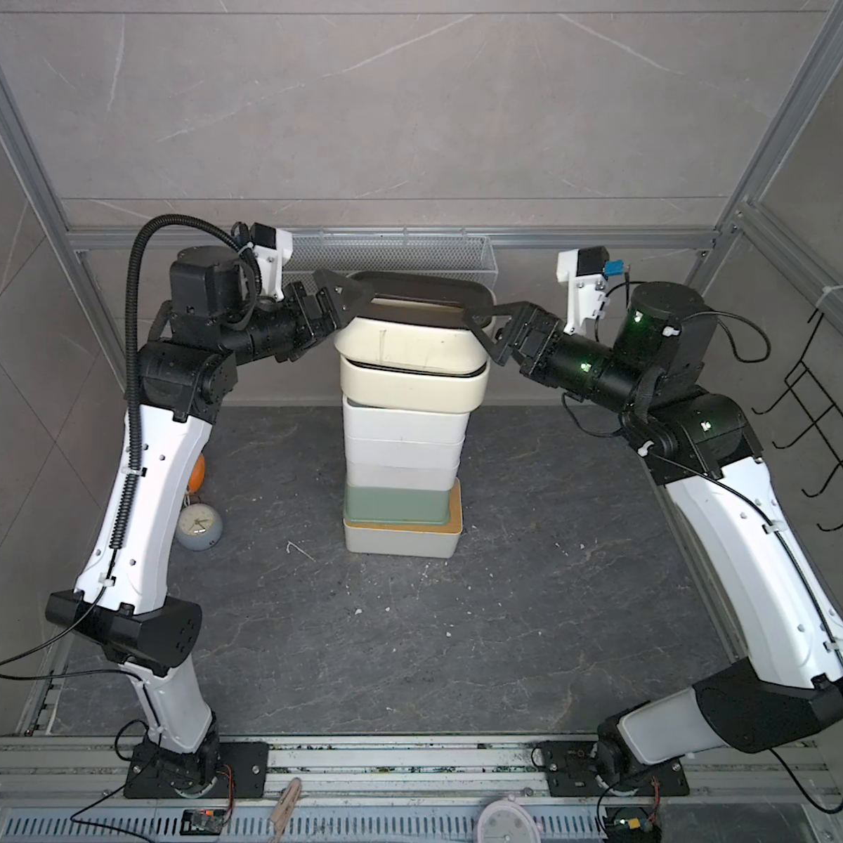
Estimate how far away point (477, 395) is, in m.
0.68
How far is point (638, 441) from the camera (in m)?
0.46
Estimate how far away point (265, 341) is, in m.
0.55
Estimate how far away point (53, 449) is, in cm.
92.7
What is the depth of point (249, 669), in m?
0.85
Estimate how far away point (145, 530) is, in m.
0.44
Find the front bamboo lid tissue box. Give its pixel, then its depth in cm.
(364, 454), 78.1 cm
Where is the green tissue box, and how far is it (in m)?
(362, 504), 0.885 m
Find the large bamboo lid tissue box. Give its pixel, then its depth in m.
(412, 540), 0.932 m
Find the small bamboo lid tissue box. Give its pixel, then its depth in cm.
(378, 475), 82.7 cm
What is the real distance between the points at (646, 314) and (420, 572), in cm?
63.8
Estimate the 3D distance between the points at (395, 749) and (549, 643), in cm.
31.3
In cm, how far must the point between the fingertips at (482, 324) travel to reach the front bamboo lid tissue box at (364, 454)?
27.2
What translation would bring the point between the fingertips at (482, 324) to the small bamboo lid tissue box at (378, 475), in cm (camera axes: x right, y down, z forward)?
-11.6, 19.1, 22.1
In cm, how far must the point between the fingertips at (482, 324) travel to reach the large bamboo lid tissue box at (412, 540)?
45.5
